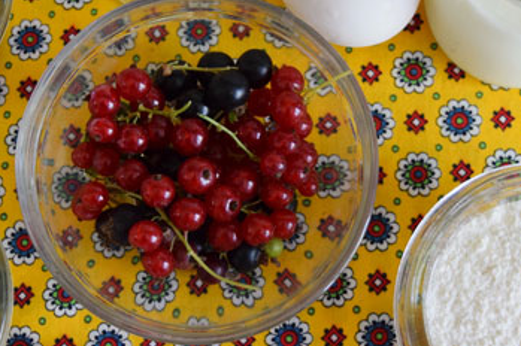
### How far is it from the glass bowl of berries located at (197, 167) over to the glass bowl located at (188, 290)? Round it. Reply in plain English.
Around 5cm.

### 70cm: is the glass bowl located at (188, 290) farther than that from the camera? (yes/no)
no

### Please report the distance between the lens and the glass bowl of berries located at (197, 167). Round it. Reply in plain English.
Its depth is about 35cm.

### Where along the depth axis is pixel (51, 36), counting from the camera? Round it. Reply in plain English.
Maybe 41cm.

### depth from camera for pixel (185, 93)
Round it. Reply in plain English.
The camera is 37cm from pixel (185, 93).

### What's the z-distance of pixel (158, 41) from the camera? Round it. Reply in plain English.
Estimated at 40cm.

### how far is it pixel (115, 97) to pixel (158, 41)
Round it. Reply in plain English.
Straight line: 4cm.

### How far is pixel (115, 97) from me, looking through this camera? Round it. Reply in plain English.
It's 37cm away.

